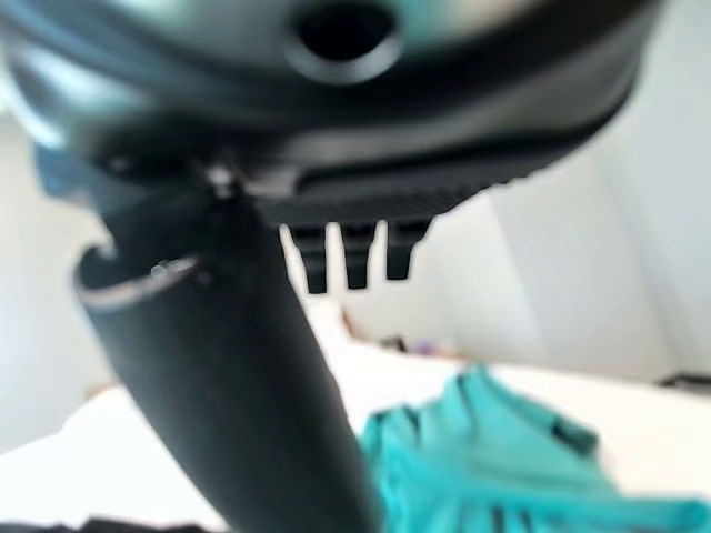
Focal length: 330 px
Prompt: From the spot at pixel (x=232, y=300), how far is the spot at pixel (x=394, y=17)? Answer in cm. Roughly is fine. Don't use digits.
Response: Five centimetres.

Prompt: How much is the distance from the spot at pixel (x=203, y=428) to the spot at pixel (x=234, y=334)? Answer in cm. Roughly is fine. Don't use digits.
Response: Two centimetres.

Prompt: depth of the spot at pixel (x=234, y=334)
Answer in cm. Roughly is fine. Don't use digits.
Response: Six centimetres.

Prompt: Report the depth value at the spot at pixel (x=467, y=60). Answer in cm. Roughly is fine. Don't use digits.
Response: Four centimetres.

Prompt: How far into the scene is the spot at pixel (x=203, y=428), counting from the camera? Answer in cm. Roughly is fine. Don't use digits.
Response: Seven centimetres.

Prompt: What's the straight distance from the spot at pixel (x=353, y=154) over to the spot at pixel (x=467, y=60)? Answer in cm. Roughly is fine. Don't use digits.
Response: Two centimetres.

